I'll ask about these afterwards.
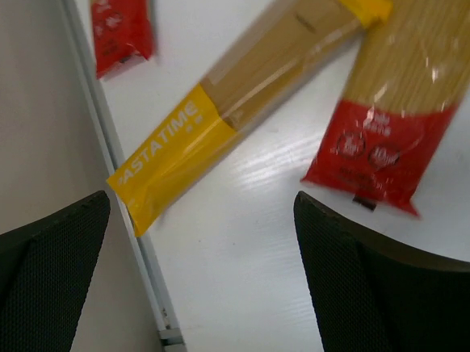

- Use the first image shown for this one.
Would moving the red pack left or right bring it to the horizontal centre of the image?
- Left
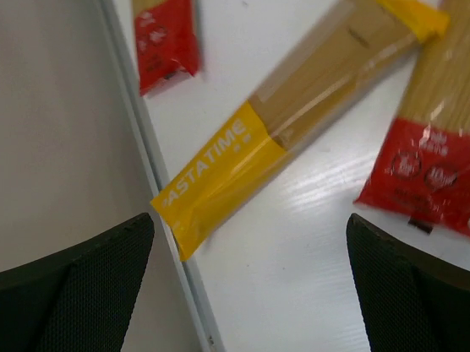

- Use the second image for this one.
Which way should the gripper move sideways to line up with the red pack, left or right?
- Right
